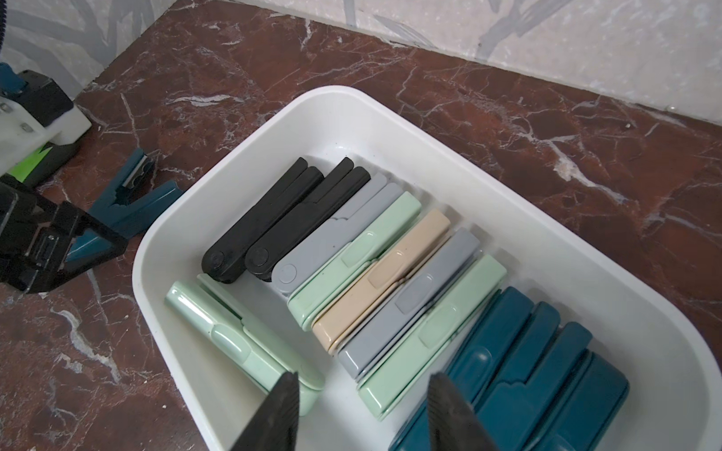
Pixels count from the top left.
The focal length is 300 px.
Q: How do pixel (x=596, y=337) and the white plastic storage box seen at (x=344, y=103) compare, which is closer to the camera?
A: pixel (x=596, y=337)
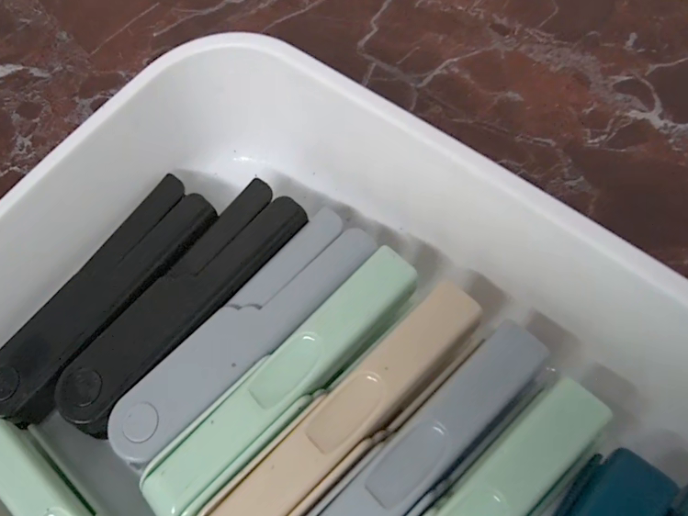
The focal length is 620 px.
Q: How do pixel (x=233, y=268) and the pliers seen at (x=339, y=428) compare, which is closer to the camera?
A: pliers seen at (x=339, y=428)
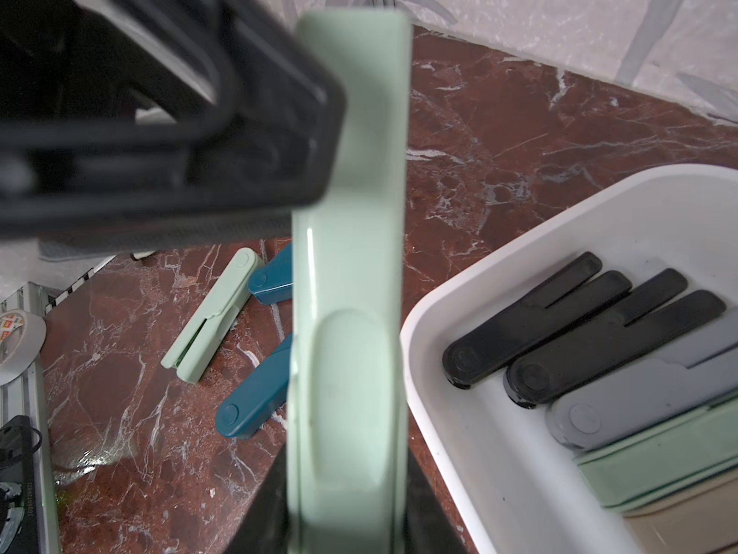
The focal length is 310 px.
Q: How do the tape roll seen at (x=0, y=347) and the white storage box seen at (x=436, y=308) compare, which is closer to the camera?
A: white storage box
